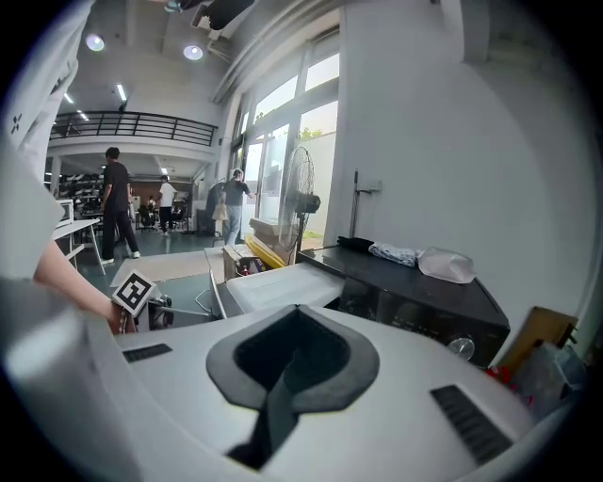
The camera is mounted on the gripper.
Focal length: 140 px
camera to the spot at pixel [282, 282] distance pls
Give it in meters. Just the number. 0.345
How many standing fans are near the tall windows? One
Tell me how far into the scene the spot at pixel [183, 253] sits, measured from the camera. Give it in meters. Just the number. 2.410
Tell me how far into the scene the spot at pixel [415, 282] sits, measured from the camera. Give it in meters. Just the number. 0.299
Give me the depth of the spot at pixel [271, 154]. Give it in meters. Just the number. 2.426
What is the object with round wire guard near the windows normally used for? It is used to blow air around and cool people down.
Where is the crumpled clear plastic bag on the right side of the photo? It is on top of the black cabinet-like unit next to the wall.
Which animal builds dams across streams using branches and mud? The beaver
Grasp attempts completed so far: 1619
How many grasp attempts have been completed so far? 1619 grasp attempts
